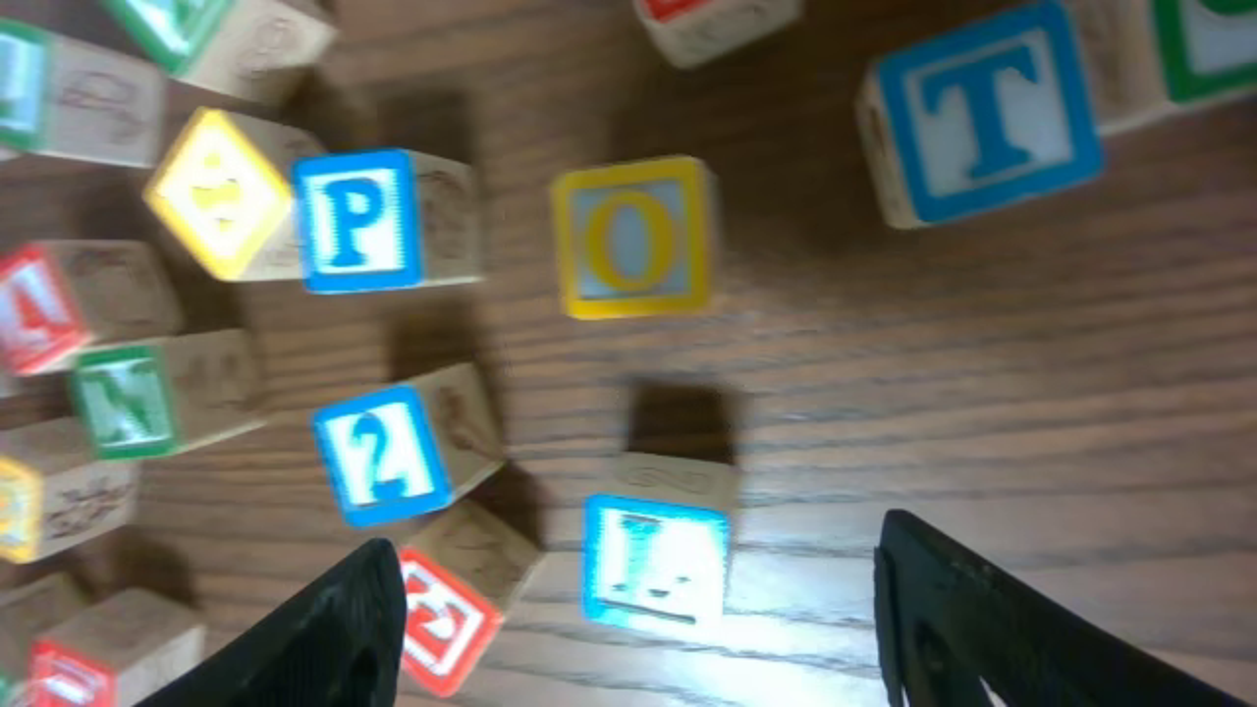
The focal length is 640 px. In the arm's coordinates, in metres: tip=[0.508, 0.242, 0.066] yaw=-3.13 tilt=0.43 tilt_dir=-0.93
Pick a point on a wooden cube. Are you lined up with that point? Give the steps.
Wooden cube: pixel (67, 491)
Spot straight below the gripper: (670, 503)
Gap right in the image ≈ -0.182 m
Gap up in the image ≈ -0.016 m
Image right, in the arm's axes = (cos(yaw), sin(yaw)) = (cos(-3.13), sin(-3.13)) = (-1.000, -0.012)
Image up, in the arm's axes = (-sin(yaw), cos(yaw)) = (0.012, -1.000)
Move = gap right · image right + gap up · image up = -0.182 · (-1.000, -0.012) + (-0.016) · (0.012, -1.000) = (0.182, 0.018) m
Target = tip + move = (0.508, 0.242) + (0.182, 0.018) = (0.690, 0.260) m
Length of the move = √(0.182² + 0.018²) = 0.183 m
Lined up (within 0.02 m)? 0.183 ≥ 0.02, so no
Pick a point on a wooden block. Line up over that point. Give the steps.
Wooden block: pixel (167, 391)
Spot straight below the gripper: (670, 503)
Gap right in the image ≈ -0.132 m
Gap up in the image ≈ 0.018 m
Image right, in the arm's axes = (cos(yaw), sin(yaw)) = (cos(-3.13), sin(-3.13)) = (-1.000, -0.012)
Image up, in the arm's axes = (-sin(yaw), cos(yaw)) = (0.012, -1.000)
Move = gap right · image right + gap up · image up = -0.132 · (-1.000, -0.012) + 0.018 · (0.012, -1.000) = (0.132, -0.016) m
Target = tip + move = (0.508, 0.242) + (0.132, -0.016) = (0.640, 0.226) m
Length of the move = √(0.132² + (-0.016)²) = 0.133 m
Already lined up (within 0.02 m)? 0.133 ≥ 0.02, so no
